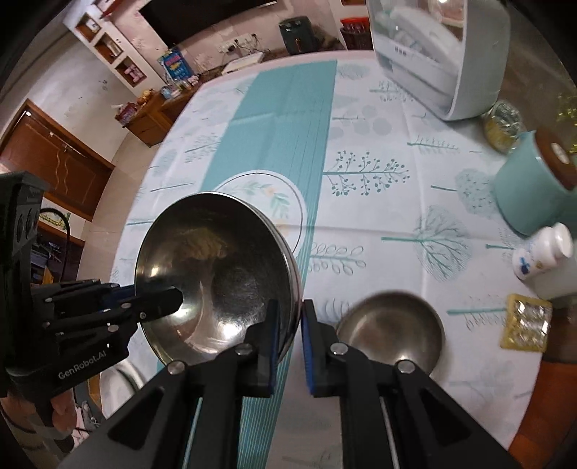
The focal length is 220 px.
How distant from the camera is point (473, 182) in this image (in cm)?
22.8

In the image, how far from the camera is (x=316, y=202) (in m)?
0.29

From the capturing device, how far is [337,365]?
72 millimetres

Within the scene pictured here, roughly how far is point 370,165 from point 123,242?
1.778 feet

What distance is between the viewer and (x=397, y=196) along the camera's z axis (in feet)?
0.85

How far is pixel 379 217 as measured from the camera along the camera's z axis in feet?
0.85

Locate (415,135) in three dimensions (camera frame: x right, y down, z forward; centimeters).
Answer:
(20.0, -18.0, 27.8)

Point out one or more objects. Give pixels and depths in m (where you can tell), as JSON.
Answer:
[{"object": "blister pack", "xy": [527, 323]}, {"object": "tablecloth", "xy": [361, 224], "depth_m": 0.264}, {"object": "white pill bottle", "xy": [541, 256]}, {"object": "white dish cabinet", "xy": [436, 54]}, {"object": "teal canister", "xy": [530, 191]}, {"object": "smaller steel bowl", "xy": [391, 332], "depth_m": 0.185}]

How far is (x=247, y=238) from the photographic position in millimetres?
139

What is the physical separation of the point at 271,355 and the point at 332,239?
0.680 feet

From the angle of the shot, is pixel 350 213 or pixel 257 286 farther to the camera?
pixel 350 213

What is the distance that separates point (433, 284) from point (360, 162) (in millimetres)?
194

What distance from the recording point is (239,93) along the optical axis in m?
0.46

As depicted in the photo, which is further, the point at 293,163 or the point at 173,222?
the point at 293,163

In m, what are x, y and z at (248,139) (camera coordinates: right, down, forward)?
(-0.079, -0.206, 0.377)

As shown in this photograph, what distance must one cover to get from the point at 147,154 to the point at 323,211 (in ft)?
8.45

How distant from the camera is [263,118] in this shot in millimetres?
387
